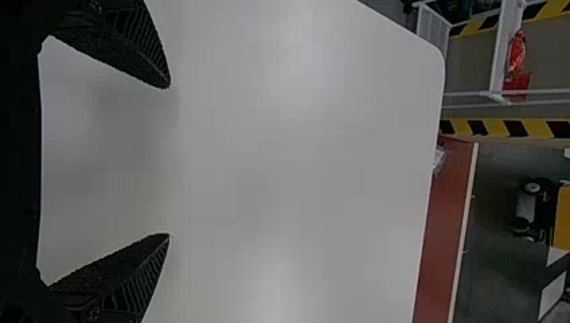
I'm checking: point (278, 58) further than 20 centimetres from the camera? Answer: yes
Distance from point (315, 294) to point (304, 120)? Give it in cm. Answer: 19.0 centimetres
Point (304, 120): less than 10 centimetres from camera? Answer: no
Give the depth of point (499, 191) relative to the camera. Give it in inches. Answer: 121.1 inches
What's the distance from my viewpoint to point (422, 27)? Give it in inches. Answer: 66.6 inches
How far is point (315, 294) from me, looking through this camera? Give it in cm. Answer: 31.9 centimetres
